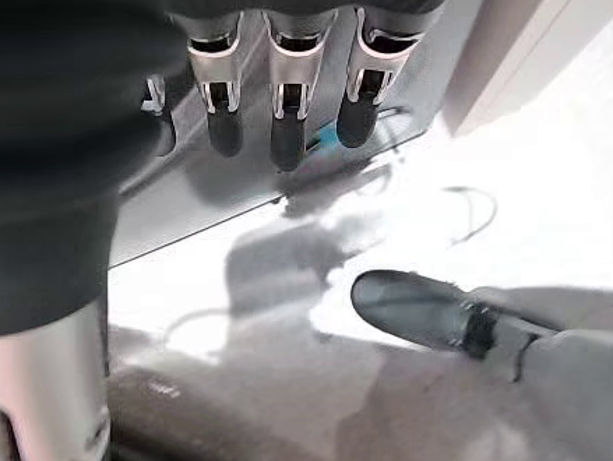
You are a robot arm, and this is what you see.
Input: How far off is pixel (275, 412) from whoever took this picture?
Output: 523mm
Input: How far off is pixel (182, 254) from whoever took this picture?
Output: 561mm
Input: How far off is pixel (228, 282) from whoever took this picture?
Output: 552mm
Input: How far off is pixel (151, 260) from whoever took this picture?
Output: 562mm
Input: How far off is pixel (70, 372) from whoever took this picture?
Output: 67mm
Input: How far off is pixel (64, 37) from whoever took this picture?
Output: 44mm
